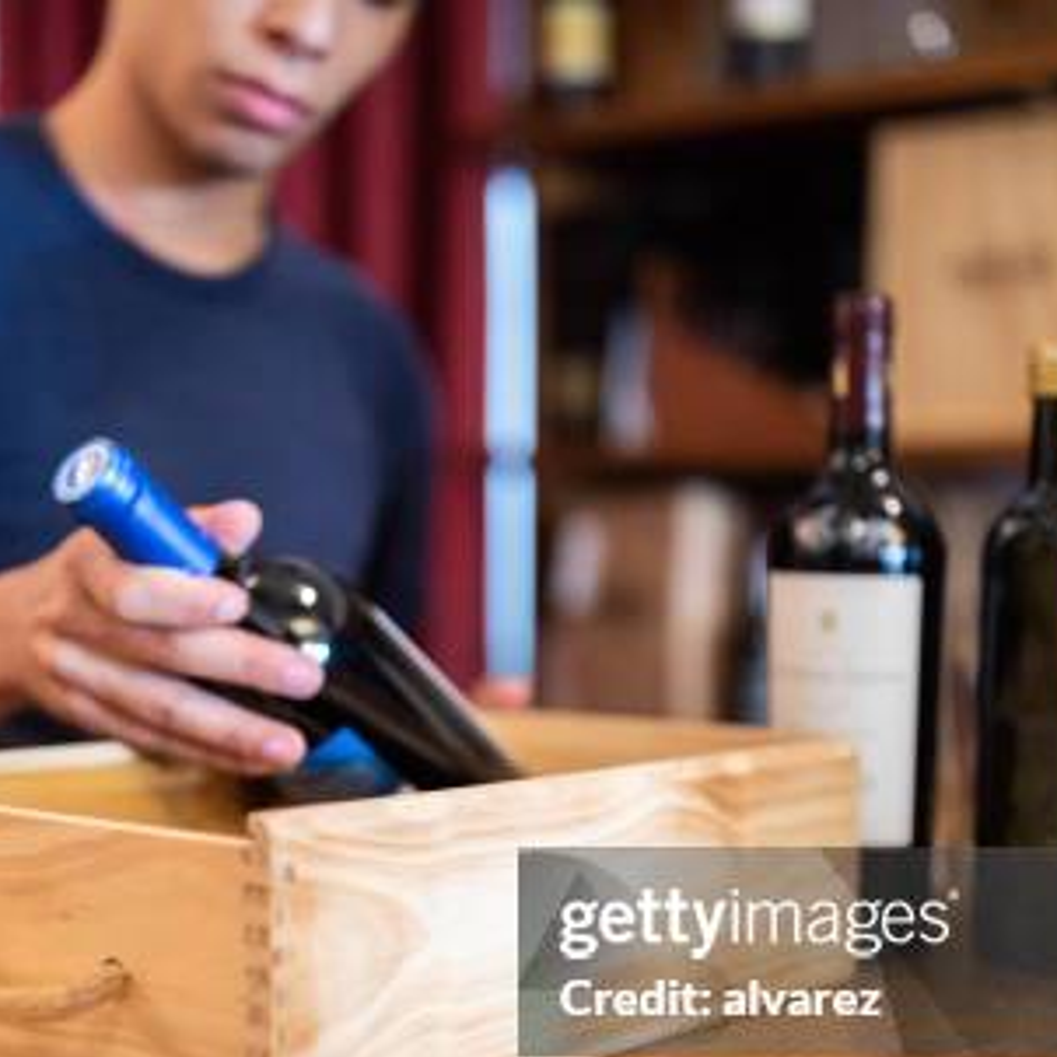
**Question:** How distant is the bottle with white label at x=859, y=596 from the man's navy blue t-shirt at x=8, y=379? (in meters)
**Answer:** 0.623 m

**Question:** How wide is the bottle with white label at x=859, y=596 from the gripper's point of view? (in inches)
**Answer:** 3.1 in

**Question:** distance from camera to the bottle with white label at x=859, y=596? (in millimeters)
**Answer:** 1393 mm

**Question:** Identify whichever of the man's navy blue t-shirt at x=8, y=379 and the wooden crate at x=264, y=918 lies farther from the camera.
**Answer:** the man's navy blue t-shirt

